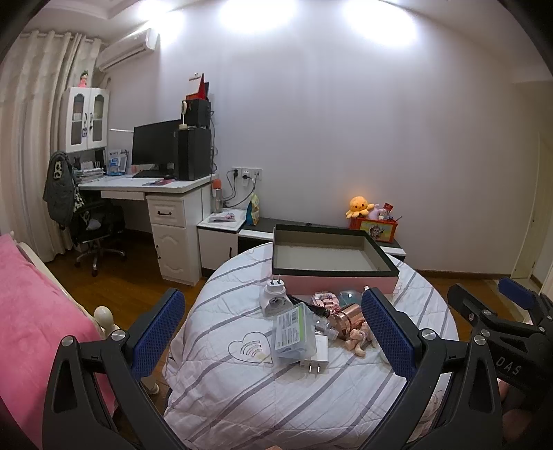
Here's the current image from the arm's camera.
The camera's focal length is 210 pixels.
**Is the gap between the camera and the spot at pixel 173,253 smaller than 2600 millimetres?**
Yes

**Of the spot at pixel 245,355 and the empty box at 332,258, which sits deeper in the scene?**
The empty box at 332,258

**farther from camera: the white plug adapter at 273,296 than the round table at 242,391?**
Yes

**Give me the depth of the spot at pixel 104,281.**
128.4 centimetres

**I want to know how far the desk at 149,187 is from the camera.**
119.7 centimetres

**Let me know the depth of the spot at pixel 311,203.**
162.4 centimetres

